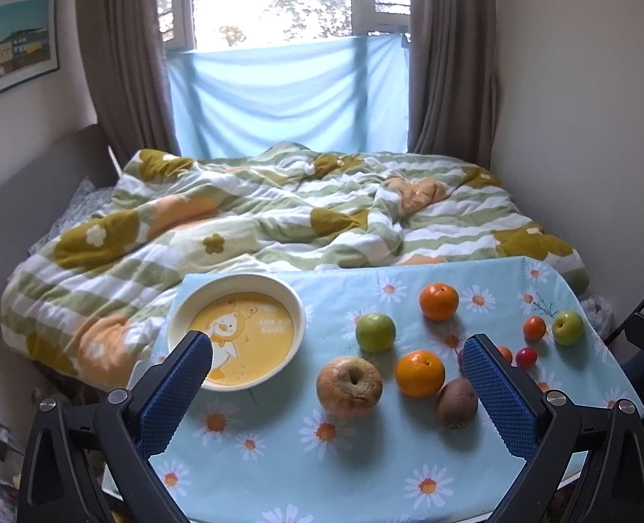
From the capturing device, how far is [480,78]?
3.624 feet

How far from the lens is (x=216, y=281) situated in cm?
44.6

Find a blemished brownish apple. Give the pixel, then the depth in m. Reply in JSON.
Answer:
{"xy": [349, 387], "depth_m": 0.279}

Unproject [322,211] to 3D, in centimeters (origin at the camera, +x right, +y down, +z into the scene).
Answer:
(0.0, -15.2, 88.3)

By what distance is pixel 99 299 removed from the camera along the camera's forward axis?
2.216ft

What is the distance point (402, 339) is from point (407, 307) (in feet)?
0.198

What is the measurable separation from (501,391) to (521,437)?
19 mm

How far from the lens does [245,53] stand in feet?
4.024

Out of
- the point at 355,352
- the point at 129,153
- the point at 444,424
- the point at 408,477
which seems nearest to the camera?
the point at 408,477

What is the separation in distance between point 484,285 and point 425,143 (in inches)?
46.43

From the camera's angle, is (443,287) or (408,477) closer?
(408,477)

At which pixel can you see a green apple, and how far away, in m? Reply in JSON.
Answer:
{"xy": [376, 333], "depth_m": 0.351}

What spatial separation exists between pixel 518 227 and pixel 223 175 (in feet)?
3.258

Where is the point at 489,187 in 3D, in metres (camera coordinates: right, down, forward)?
(0.661, -0.293, 1.017)

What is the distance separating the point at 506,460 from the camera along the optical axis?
0.754ft

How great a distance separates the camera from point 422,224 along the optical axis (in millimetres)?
917

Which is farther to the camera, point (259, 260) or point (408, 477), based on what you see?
point (259, 260)

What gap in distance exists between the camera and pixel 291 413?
12.40 inches

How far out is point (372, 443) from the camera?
0.918 ft
